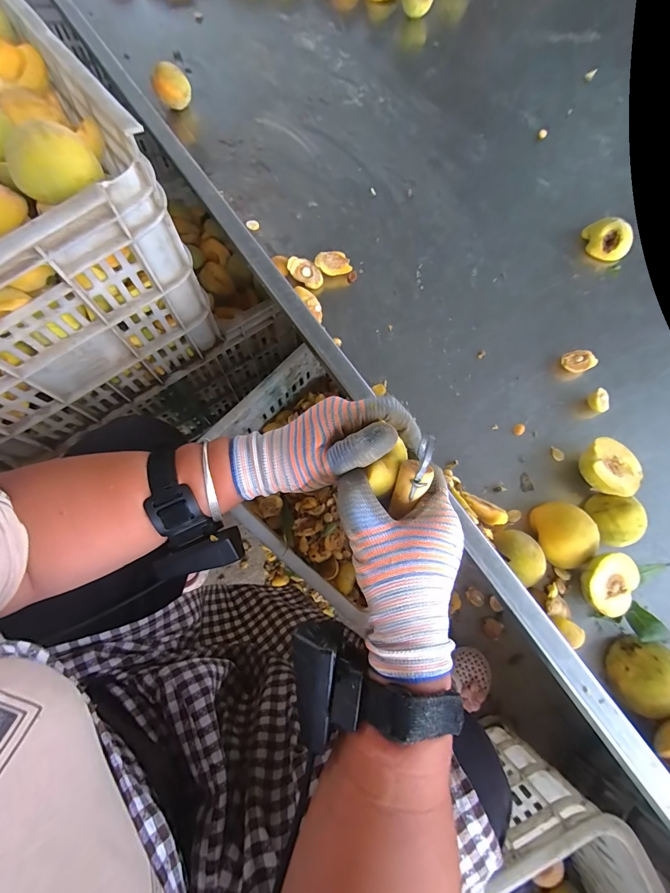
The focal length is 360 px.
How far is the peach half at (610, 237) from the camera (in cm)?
47.0
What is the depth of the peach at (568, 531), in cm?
35.0
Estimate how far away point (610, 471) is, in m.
0.352
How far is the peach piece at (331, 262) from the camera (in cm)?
45.0
